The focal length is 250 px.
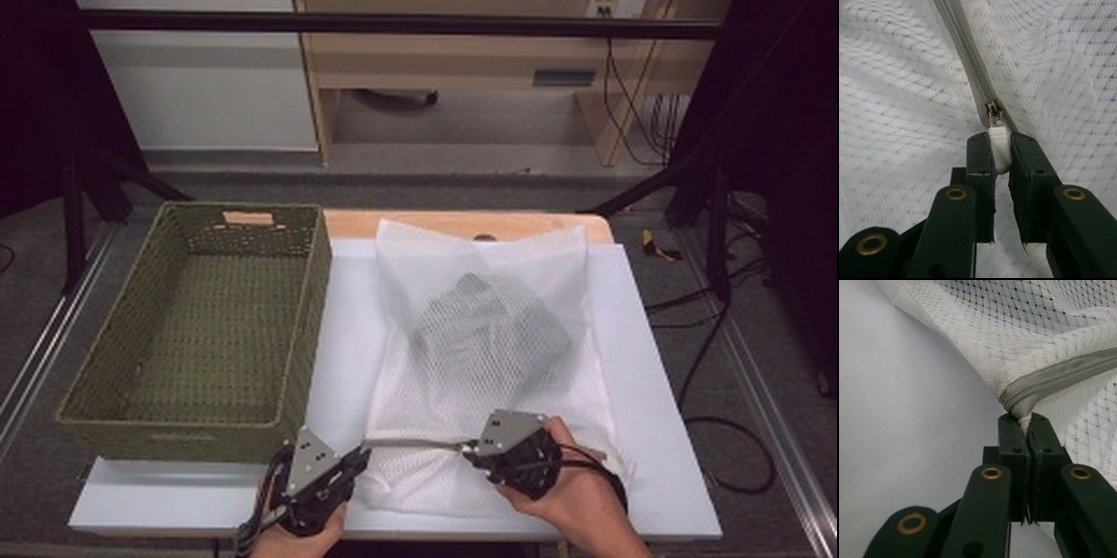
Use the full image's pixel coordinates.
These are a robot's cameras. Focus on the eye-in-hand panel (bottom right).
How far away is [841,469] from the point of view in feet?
0.478

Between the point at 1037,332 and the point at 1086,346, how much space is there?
0.065 meters

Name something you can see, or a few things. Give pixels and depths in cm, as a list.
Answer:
- grey zipper (1073,372): 13.3 cm

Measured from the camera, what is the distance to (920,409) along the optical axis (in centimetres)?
17.6

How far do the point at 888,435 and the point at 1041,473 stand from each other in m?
0.114

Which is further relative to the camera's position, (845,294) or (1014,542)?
(845,294)

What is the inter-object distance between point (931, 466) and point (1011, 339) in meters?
0.102

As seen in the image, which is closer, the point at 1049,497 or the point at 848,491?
the point at 1049,497

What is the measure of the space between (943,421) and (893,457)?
0.039m

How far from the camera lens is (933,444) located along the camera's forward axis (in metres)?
0.159

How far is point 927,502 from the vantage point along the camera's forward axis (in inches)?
5.33

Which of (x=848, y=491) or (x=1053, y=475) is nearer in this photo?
(x=1053, y=475)

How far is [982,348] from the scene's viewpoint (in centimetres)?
14.5

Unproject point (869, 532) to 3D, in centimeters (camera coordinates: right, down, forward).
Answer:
(-5.2, 5.5, 12.5)

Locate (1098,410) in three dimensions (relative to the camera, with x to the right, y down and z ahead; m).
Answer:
(0.072, -0.005, 0.145)

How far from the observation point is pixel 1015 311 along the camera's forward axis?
0.654 ft

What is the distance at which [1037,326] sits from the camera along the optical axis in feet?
0.644

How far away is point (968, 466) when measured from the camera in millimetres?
150
